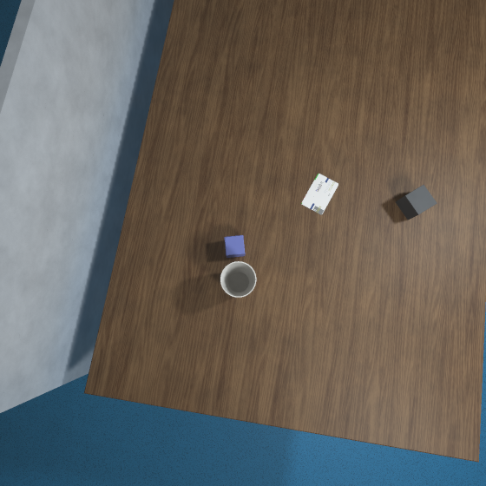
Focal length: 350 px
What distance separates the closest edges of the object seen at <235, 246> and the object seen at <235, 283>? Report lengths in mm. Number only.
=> 25
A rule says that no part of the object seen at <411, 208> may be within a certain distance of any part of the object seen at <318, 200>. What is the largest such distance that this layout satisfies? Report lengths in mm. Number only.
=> 135
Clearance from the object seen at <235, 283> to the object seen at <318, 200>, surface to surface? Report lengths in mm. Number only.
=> 202
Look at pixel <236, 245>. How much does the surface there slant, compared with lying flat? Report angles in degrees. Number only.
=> 0
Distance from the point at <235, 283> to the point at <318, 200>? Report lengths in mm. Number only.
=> 269
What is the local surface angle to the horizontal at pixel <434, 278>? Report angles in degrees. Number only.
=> 0
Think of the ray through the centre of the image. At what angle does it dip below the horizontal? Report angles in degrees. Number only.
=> 80
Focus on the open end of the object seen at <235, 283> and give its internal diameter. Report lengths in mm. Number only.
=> 66
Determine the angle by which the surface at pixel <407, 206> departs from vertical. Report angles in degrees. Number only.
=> 1
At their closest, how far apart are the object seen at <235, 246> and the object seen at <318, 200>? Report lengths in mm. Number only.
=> 156
